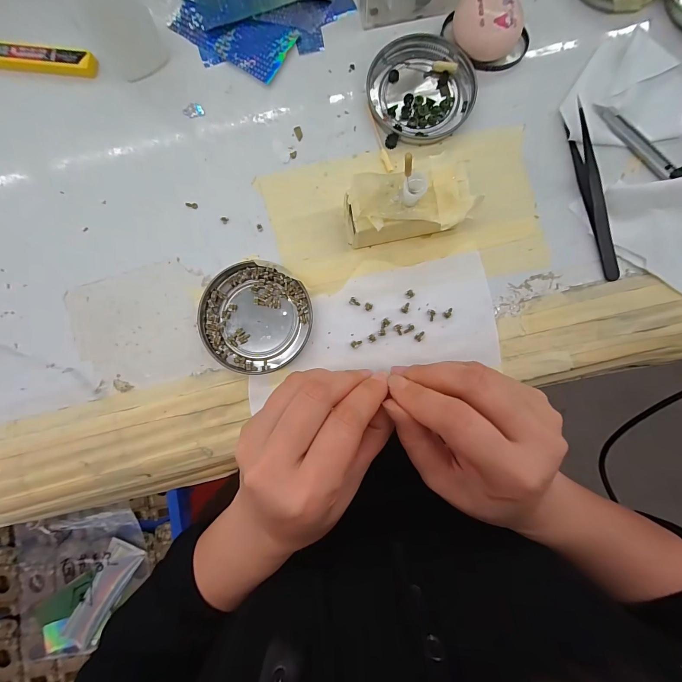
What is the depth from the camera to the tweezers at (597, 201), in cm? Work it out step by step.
Edge pixels: (577, 102), (619, 273)
Real span across the line of sight ≈ 12.7 cm
Span in the image = √((619 - 577)² + (273 - 102)²) = 176 px
Focal length ≈ 320 px
Depth = focal length · real span / span in the image = 320 · 12.7 / 176 = 23.1 cm
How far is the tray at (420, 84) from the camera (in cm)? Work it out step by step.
Edge pixels: (421, 32), (421, 145)
Real span across the line of sight ≈ 8.4 cm
Span in the image = 145 - 32 = 113 px
Depth = focal length · real span / span in the image = 320 · 8.4 / 113 = 23.8 cm
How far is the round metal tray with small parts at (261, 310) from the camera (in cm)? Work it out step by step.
Edge pixels: (197, 317), (312, 317)
Real span across the line of sight ≈ 8.4 cm
Span in the image = 312 - 197 = 115 px
Depth = focal length · real span / span in the image = 320 · 8.4 / 115 = 23.4 cm
